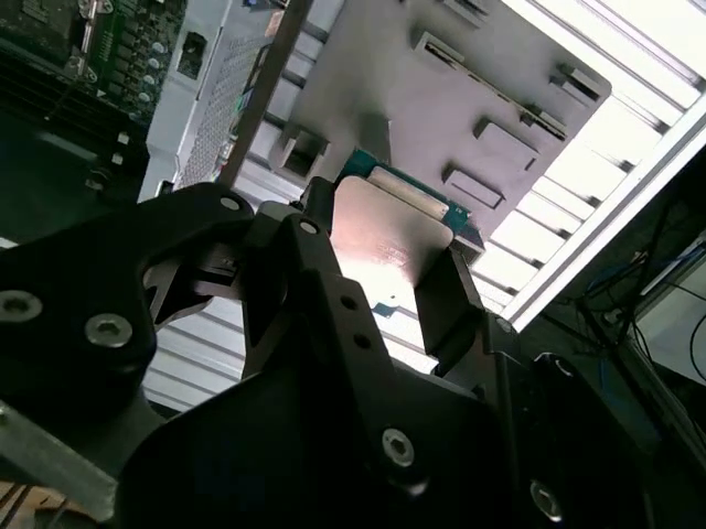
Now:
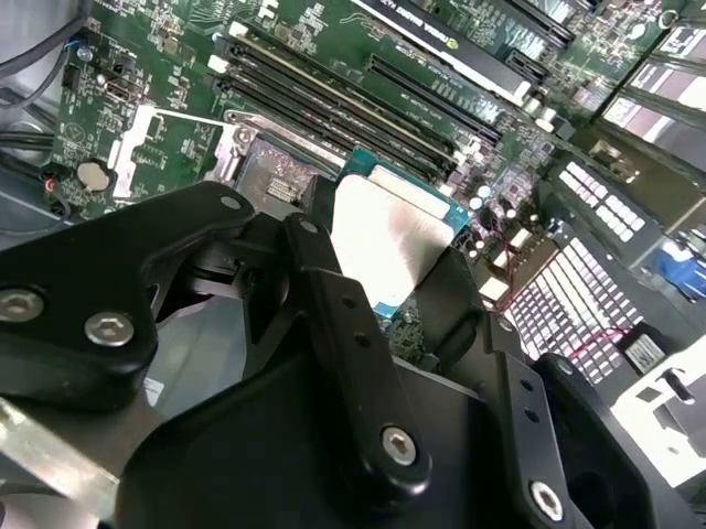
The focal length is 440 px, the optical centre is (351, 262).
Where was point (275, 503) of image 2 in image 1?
on the gripper
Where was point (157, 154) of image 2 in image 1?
out of view
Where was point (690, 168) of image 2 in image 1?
out of view
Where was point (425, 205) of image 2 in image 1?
moved
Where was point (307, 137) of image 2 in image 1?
out of view
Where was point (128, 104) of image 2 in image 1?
out of view
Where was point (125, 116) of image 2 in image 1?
out of view
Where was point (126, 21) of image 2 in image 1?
out of view
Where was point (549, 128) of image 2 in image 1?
out of view
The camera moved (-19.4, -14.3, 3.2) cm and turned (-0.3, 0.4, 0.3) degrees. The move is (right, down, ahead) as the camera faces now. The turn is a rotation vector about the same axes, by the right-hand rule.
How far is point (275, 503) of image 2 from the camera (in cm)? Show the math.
In image 1: it moves with the camera, so can't triangulate
Estimated depth ~ 5.6 cm
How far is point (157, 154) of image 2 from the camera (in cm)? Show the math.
In image 1: out of view, so can't triangulate
Estimated depth ~ 28.0 cm
